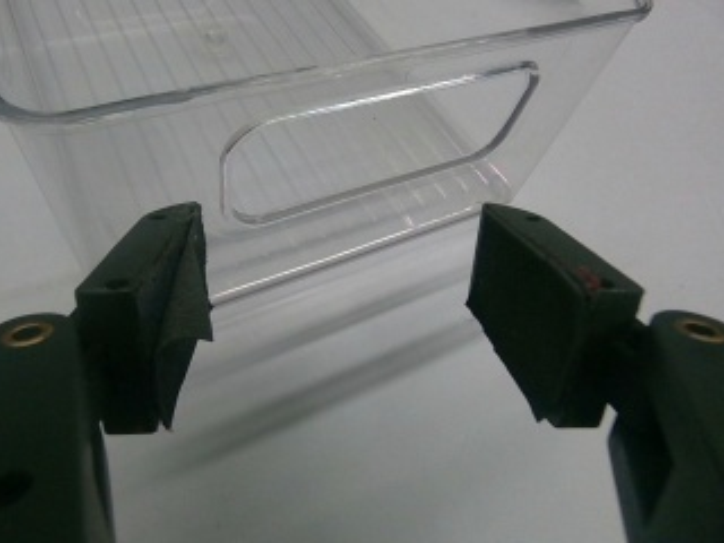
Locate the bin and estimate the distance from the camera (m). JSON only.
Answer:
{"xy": [290, 136], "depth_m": 0.194}

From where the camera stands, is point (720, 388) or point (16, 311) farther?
point (16, 311)

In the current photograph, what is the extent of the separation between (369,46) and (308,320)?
0.153 meters

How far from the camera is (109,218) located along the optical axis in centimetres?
9.8

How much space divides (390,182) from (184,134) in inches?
3.06

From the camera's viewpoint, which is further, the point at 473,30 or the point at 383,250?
the point at 473,30

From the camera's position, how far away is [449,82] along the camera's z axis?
4.59 inches

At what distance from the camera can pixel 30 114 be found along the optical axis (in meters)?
0.072

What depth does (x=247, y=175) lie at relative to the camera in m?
0.179

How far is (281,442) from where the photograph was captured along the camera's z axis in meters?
0.133

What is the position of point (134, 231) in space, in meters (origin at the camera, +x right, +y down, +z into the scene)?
(-0.045, -0.008, 0.093)

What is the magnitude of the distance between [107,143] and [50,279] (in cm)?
8.3

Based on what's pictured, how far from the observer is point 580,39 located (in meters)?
0.128

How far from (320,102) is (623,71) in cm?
23.7

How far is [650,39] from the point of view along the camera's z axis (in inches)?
11.76

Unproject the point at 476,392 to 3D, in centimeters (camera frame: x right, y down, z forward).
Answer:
(3.4, 3.7, 15.4)

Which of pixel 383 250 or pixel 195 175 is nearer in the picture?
pixel 195 175

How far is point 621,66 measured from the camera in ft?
0.904
